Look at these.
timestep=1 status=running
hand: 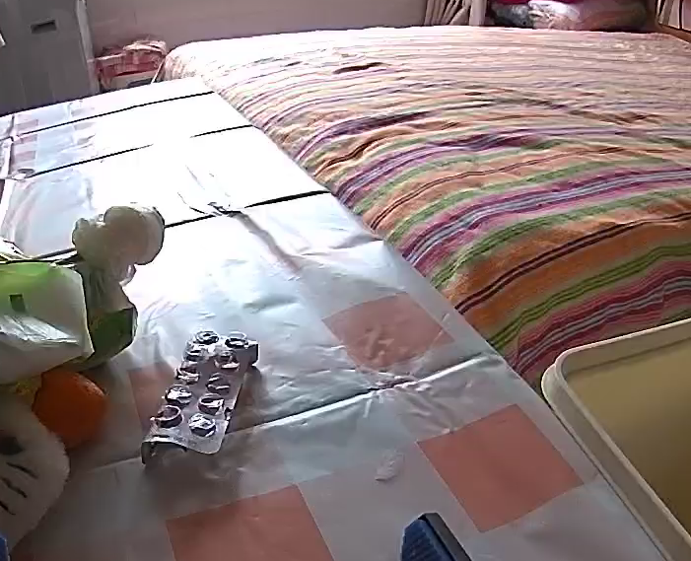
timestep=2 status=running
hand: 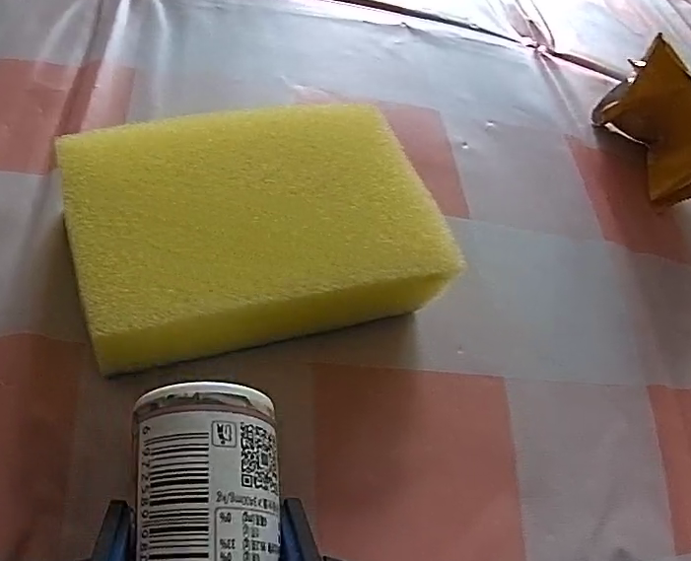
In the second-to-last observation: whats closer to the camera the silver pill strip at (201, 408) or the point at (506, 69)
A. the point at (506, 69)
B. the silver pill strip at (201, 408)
B
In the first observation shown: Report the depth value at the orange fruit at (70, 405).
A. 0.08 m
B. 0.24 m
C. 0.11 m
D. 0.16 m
B
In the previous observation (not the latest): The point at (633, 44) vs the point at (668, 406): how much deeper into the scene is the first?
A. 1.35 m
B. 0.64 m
A
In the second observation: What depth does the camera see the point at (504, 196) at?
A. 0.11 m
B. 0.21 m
B
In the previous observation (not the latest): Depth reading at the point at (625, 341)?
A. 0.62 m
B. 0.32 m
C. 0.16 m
B
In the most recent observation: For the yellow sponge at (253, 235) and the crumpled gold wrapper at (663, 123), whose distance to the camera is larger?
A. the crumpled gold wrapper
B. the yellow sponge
A
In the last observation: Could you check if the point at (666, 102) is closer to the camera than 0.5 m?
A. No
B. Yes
B
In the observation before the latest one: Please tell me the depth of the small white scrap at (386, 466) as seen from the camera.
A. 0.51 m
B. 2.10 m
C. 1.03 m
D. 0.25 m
D
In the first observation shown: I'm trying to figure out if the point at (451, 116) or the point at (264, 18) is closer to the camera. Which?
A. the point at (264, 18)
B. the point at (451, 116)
B
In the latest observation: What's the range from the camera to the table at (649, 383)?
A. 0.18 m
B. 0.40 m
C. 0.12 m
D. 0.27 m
A
